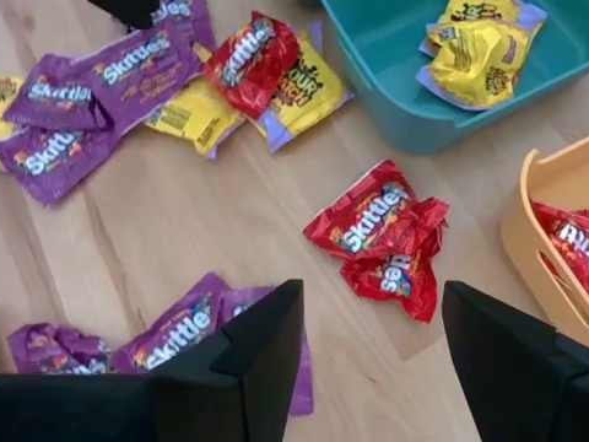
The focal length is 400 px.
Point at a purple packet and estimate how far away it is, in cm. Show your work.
Location: (54, 350)
Endpoints: (10, 348), (108, 348)
Size in pixels = 108 - 10 = 98 px
Physical size ~ 6.3 cm
Distance = focal length * physical size / size in pixels = 400 * 6.3 / 98 = 25.7 cm
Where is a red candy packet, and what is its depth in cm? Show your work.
Location: (247, 66)
Endpoints: (226, 98), (284, 23)
Size in pixels = sqrt((284 - 226)**2 + (98 - 23)**2) = 95 px
Physical size ~ 7.1 cm
Distance = focal length * physical size / size in pixels = 400 * 7.1 / 95 = 29.9 cm
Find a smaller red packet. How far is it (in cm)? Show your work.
Location: (394, 276)
Endpoints: (341, 269), (433, 275)
Size in pixels = sqrt((433 - 341)**2 + (275 - 269)**2) = 92 px
Physical size ~ 6.0 cm
Distance = focal length * physical size / size in pixels = 400 * 6.0 / 92 = 26.1 cm
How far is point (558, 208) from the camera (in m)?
0.28
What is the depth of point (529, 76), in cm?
30.4
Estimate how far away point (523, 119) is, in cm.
30.1
